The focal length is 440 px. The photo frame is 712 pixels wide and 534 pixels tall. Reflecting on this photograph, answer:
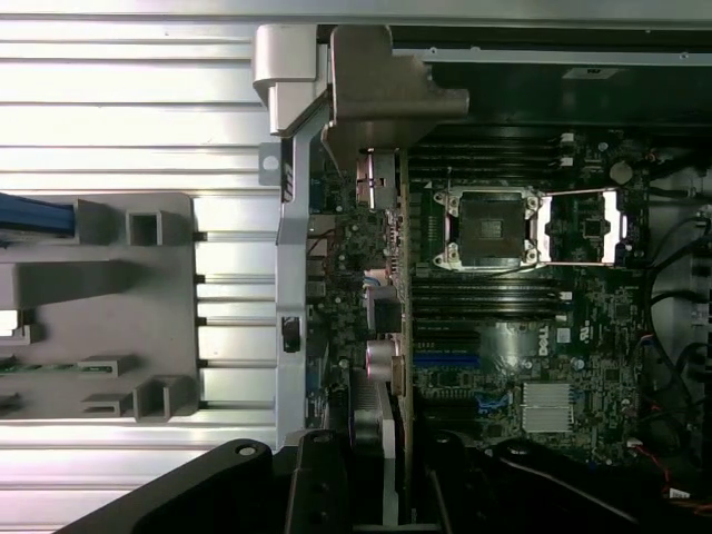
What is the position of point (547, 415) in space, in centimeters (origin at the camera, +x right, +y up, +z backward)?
(17.2, -12.8, -38.8)

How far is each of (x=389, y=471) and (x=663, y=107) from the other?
0.358 meters

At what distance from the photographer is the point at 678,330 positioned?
0.405m

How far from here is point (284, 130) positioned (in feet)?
0.796

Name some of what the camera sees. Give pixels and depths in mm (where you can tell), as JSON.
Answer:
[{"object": "processor socket", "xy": [495, 228], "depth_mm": 385}, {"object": "gpu", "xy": [388, 289]}, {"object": "motherboard", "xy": [523, 334], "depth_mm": 391}]

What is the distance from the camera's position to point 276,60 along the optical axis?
9.25 inches

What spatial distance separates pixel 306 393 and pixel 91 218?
0.872 ft

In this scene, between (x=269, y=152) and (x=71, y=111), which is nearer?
(x=269, y=152)

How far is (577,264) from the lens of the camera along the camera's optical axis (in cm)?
37.9

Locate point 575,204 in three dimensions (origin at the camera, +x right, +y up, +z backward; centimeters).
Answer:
(19.5, 6.0, -38.5)

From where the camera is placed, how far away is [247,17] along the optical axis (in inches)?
15.62

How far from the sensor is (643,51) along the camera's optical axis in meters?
0.236

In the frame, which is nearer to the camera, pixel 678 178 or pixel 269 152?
pixel 269 152

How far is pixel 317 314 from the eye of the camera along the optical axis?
0.381 metres

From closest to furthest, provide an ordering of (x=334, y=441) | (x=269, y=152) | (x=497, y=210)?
(x=334, y=441) → (x=269, y=152) → (x=497, y=210)

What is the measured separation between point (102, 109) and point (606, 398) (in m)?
0.532

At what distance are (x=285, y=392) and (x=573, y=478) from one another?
17.6 cm

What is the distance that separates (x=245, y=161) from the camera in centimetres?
40.2
